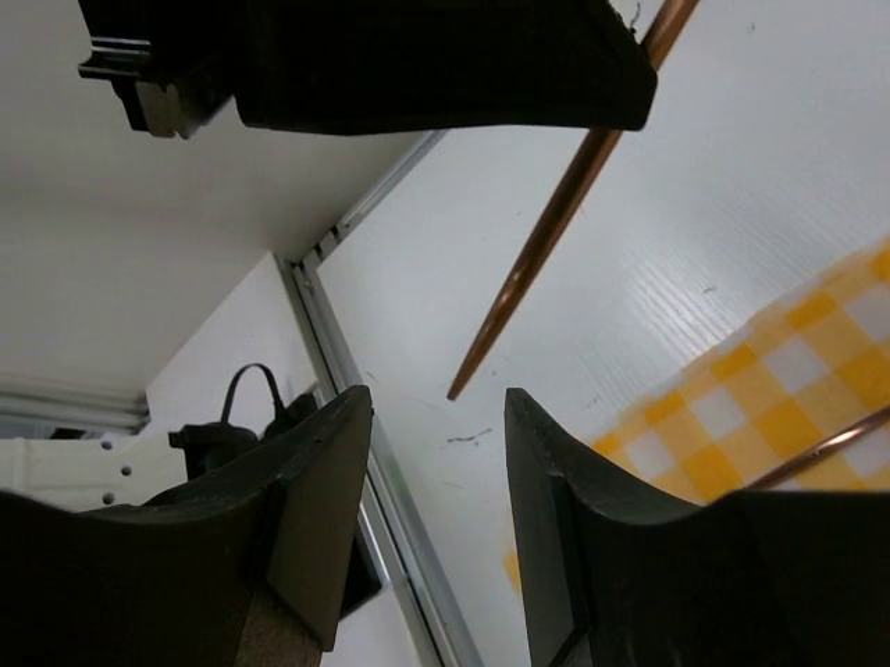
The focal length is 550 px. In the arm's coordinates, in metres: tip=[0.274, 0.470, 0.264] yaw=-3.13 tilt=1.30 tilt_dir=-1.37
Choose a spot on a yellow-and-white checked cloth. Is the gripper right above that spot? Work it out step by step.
Yellow-and-white checked cloth: pixel (804, 368)
Going straight down, the gripper lands at: (667, 478)
Gap right in the picture ≈ 0.085 m
Gap up in the picture ≈ 0.054 m
Picture right, in the arm's axes = (cos(yaw), sin(yaw)) = (cos(-3.13), sin(-3.13)) = (-1.000, -0.012)
Picture up, in the arm's axes = (-sin(yaw), cos(yaw)) = (0.012, -1.000)
Move = gap right · picture right + gap up · picture up = 0.085 · (-1.000, -0.012) + 0.054 · (0.012, -1.000) = (-0.084, -0.055) m
New position = tip + move = (0.274, 0.470) + (-0.084, -0.055) = (0.190, 0.415) m
Length of the move = √((-0.084)² + (-0.055)²) = 0.100 m
Lined up (within 0.02 m)? 0.100 ≥ 0.02, so no
